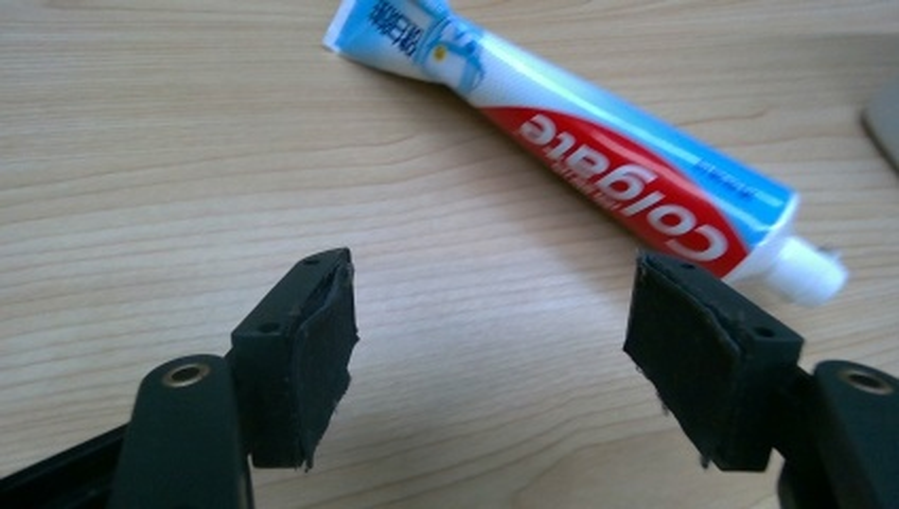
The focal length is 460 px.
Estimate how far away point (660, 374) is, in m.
0.084
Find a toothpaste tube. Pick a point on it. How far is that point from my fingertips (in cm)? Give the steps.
Where the fingertips would meet: at (488, 285), depth ~ 11.4 cm
Toothpaste tube: at (702, 208), depth ~ 13.1 cm
Forward = object depth - fingertip depth = 13.1 - 11.4 = 1.7 cm
Right of the fingertips ~ 6.3 cm
Down from the fingertips ~ -2.1 cm
Straight-line distance = sqrt(forward**2 + right**2 + down**2) = sqrt(1.7**2 + 6.3**2 + (-2.1)**2) = 6.9 cm
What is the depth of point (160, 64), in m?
0.190
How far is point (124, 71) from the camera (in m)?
0.187
